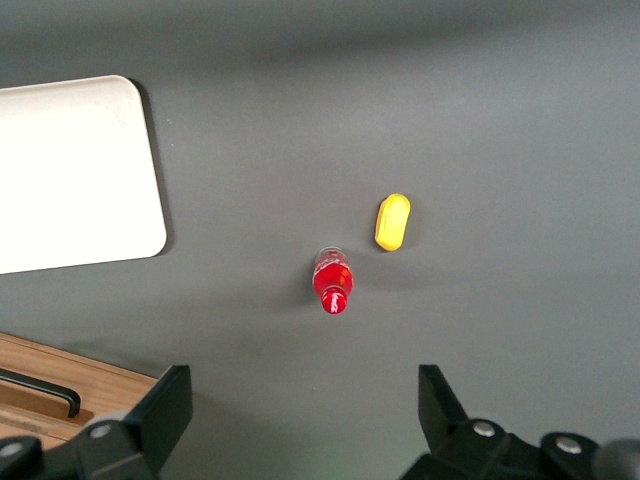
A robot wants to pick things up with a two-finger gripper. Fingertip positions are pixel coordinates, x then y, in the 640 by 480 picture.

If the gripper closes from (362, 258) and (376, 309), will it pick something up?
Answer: No

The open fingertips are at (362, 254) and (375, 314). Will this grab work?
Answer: No

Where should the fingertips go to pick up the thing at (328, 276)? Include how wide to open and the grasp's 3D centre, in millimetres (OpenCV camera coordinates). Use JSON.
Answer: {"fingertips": [[319, 308], [354, 289]], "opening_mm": 49, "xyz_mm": [15, 71, 470]}

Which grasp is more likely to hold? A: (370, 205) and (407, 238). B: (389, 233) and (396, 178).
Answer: A

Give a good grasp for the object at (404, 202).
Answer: [[370, 216], [407, 224]]

